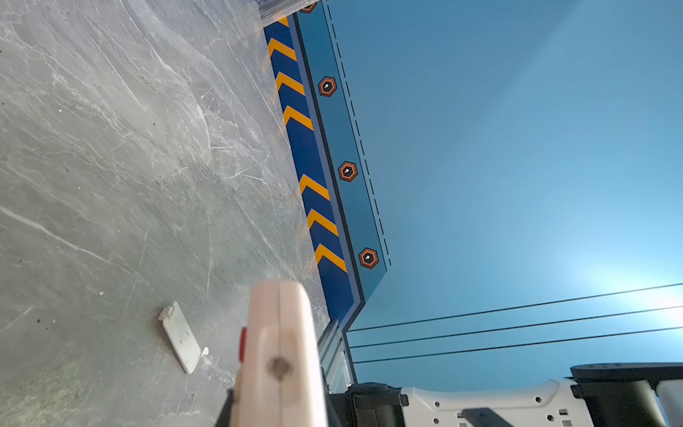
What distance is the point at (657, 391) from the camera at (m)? Approximately 0.374 metres.
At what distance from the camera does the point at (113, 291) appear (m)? 0.216 metres.
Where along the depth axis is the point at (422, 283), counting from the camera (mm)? 801 millimetres from the camera.
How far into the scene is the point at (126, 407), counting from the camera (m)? Close to 0.207 metres.
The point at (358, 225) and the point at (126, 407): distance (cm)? That's roughly 64.6 centimetres.
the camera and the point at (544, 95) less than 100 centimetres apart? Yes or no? yes
